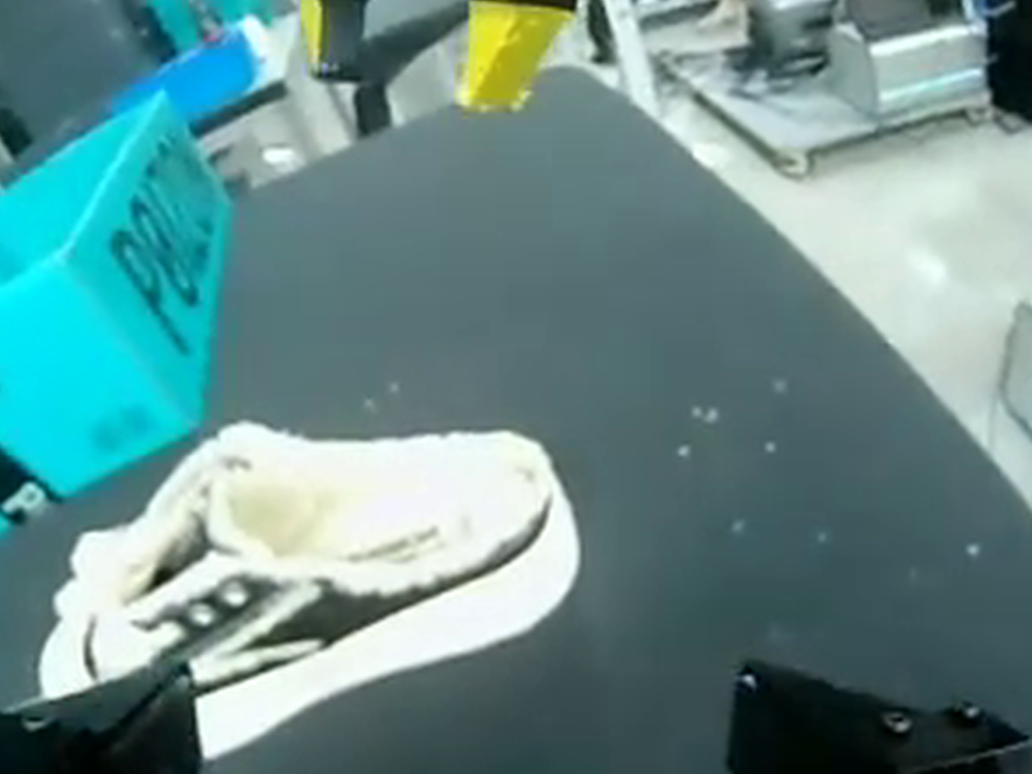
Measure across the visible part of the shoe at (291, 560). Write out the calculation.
Real span ≈ 11.6 cm
Edge pixels: (237, 424), (342, 687)
Apparent span = √((342 − 237)² + (687 − 424)²) = 283 px
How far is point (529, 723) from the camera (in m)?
0.262
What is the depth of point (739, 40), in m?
2.291
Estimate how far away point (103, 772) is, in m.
0.070
